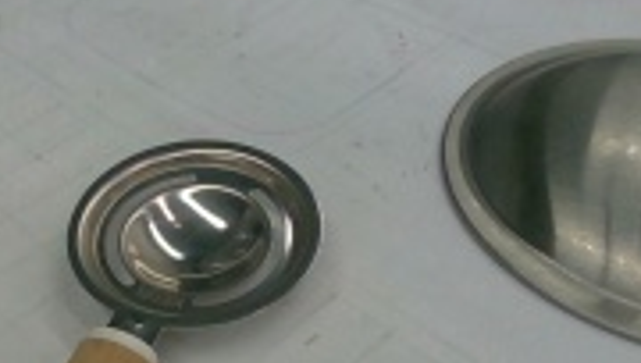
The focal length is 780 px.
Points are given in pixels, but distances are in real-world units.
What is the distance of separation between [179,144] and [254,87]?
0.055 metres

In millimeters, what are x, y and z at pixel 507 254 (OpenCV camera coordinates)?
(53, 22, 231)

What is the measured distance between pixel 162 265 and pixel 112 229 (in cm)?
2.1

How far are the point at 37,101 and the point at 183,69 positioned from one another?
0.058m

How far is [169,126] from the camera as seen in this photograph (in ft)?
0.910

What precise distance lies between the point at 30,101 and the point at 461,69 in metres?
0.163

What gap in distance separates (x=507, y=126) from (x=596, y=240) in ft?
0.188

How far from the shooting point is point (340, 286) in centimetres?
22.2

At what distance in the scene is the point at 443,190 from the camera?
0.253 meters

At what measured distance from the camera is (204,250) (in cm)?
22.1

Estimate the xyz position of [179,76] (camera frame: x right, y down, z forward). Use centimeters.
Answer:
(-5.5, -4.0, 30.0)

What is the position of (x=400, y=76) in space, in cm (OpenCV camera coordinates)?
(2.9, -3.8, 30.1)

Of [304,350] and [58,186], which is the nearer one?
[304,350]

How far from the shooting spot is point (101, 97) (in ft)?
0.954

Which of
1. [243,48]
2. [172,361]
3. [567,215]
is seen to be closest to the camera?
[172,361]

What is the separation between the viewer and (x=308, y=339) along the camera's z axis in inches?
8.17

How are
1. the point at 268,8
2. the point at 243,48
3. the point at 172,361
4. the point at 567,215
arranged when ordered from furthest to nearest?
the point at 268,8 → the point at 243,48 → the point at 567,215 → the point at 172,361

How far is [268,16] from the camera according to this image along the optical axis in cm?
33.4

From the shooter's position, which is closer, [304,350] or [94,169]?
[304,350]

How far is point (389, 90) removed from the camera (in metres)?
0.293

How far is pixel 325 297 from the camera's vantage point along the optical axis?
0.719 feet

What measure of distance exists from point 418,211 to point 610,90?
0.091 metres

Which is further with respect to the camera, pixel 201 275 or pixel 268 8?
pixel 268 8
